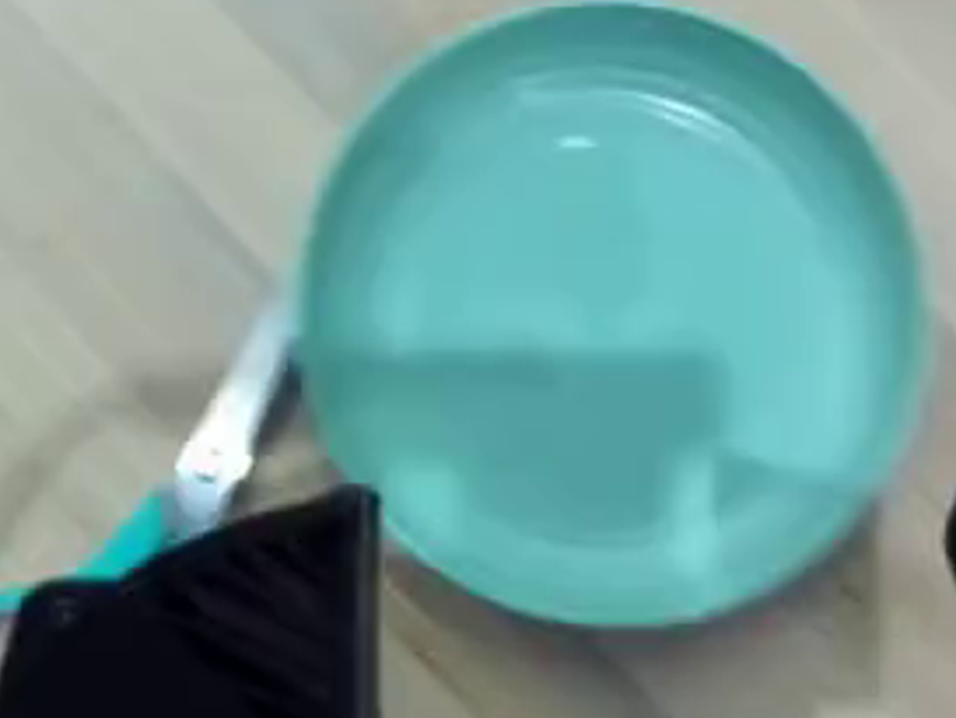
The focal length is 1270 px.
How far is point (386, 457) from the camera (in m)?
0.39
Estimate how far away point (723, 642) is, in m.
0.38
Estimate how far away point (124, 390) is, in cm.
39.2
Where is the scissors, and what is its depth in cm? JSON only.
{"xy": [159, 513], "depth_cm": 38.5}
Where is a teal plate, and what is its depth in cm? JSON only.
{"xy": [614, 302], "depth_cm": 38.7}
